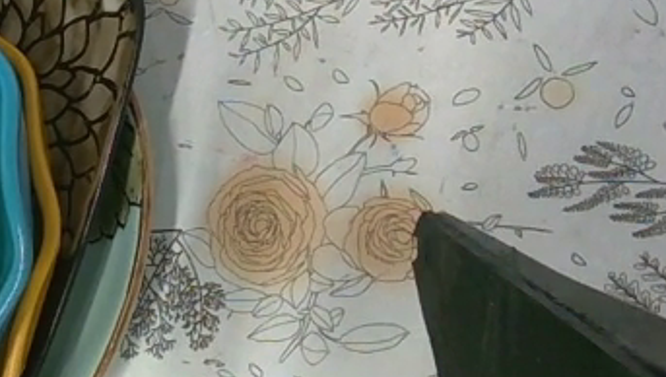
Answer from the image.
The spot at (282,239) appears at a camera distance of 27.6 cm.
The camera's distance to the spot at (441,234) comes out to 14.2 cm.
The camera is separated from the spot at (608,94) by 25.9 cm.
